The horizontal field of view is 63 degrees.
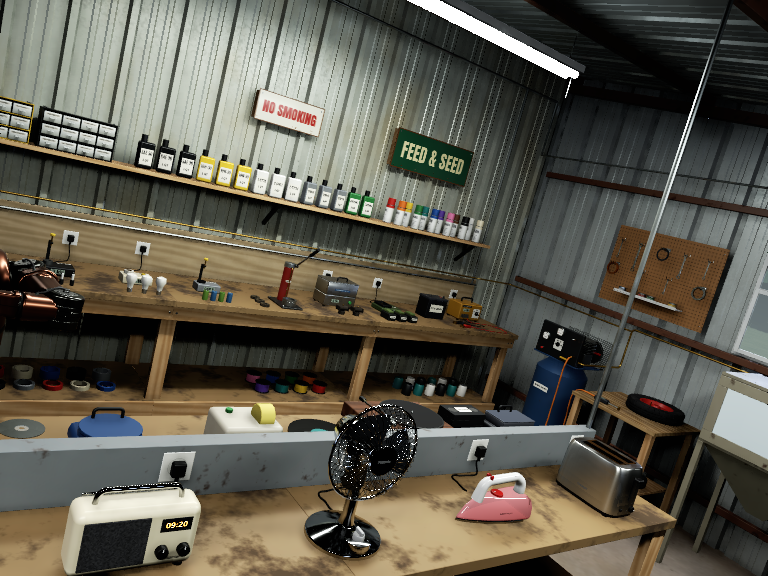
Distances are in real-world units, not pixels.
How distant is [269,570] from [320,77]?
143.48 inches

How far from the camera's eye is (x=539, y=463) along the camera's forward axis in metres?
2.501

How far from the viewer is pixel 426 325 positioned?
4.638m

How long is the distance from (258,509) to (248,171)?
9.222 ft

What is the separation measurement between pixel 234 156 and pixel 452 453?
2.796m

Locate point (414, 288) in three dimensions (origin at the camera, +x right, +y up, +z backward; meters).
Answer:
(0.259, -0.004, -5.303)

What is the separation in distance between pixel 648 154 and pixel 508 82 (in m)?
1.306

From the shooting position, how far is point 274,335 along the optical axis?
4775mm

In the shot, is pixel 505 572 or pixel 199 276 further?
pixel 199 276

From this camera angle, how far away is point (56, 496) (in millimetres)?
1466

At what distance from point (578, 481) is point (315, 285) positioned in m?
2.854

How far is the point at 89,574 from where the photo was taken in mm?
1268

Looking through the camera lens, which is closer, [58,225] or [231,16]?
[58,225]

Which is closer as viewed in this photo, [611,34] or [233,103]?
[611,34]

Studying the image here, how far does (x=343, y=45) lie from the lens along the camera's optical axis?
14.510 ft

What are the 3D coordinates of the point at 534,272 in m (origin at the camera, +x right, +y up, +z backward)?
(1.399, 0.144, -5.797)

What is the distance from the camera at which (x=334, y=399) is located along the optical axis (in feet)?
14.571

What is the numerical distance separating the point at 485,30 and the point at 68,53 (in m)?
2.313

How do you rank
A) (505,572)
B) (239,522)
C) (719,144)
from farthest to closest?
(719,144) → (505,572) → (239,522)

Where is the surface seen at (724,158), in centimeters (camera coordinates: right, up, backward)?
(246.0, 93.6, -450.5)

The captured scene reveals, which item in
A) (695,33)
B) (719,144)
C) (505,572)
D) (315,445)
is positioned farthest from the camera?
(719,144)

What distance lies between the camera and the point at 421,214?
16.142 ft

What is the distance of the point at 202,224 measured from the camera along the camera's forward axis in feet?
13.865
